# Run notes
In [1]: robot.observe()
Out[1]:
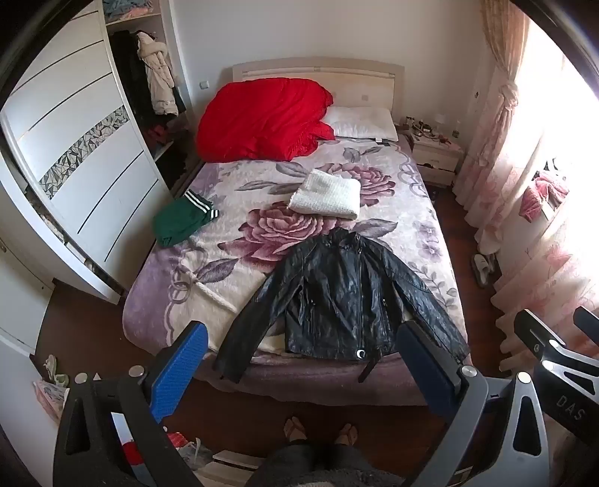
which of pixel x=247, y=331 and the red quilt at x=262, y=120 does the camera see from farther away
The red quilt at x=262, y=120.
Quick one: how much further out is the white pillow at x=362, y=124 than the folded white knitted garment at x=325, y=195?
39.2 cm.
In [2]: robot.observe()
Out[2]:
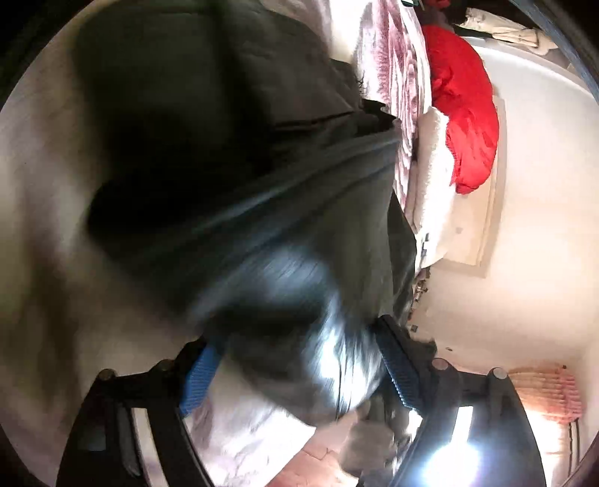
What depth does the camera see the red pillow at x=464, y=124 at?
71.6 cm.
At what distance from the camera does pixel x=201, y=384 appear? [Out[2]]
7.5 cm.
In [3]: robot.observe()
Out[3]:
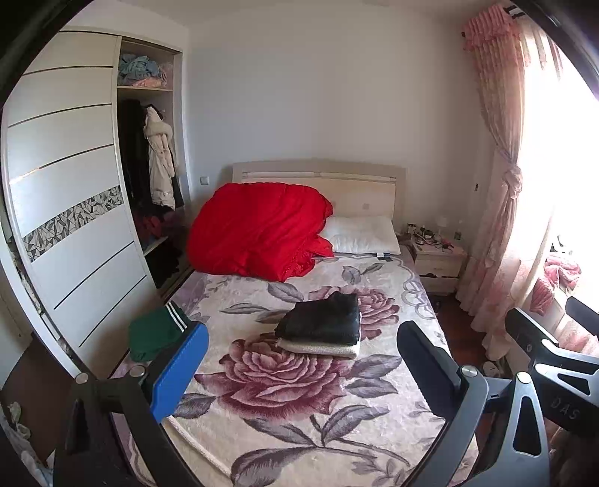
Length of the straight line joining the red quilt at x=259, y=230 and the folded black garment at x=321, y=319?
56.3 cm.
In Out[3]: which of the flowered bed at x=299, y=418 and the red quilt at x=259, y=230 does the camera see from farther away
The red quilt.
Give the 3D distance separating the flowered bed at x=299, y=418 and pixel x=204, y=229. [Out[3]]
98.7 cm.
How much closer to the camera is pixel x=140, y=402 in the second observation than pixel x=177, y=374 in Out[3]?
3.4 cm.
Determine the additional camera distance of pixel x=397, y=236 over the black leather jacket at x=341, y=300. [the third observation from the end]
14.6 cm.
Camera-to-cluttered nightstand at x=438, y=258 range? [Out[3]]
123.3 cm.
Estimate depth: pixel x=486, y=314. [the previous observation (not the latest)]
121.4 cm.
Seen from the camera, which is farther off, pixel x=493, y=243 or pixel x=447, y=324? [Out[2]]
Pixel x=447, y=324.
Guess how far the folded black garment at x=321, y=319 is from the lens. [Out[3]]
67.9 cm.
